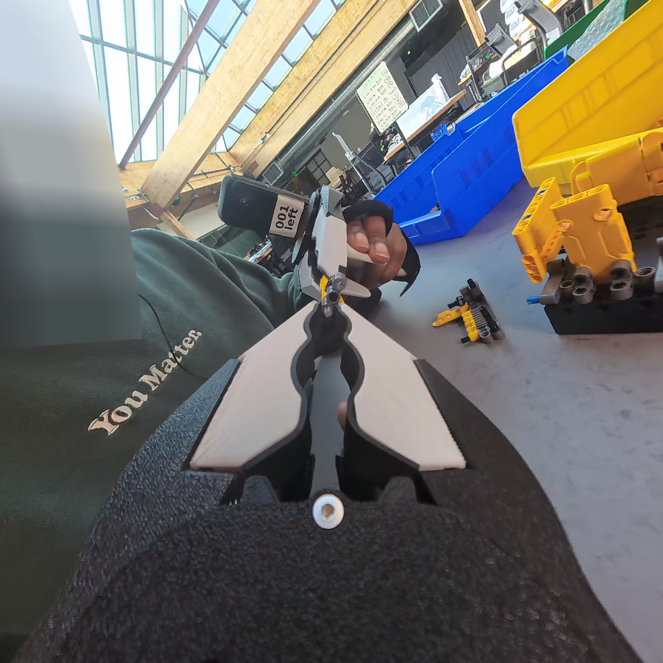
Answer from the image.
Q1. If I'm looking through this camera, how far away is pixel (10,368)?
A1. 18.5 cm

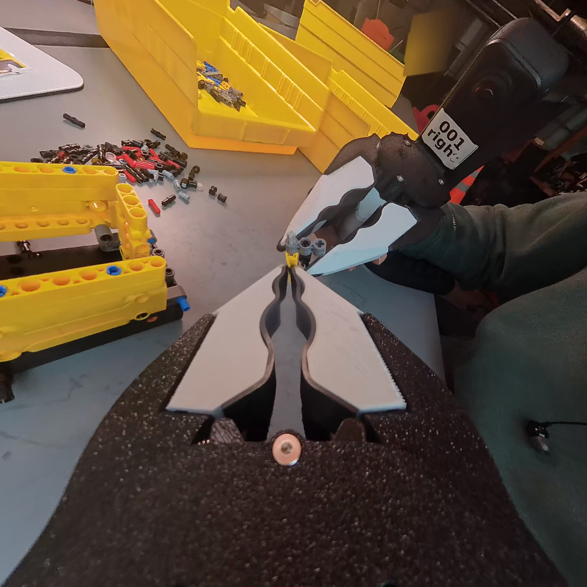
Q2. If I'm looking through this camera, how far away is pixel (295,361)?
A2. 19.7 cm

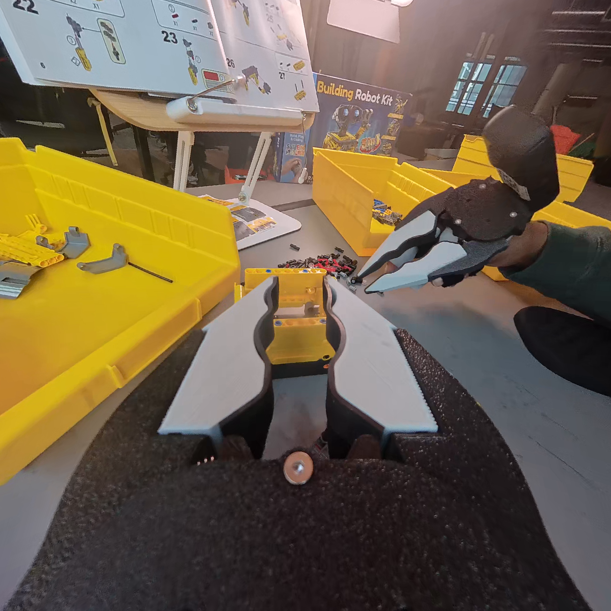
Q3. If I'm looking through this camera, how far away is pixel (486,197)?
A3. 25.2 cm

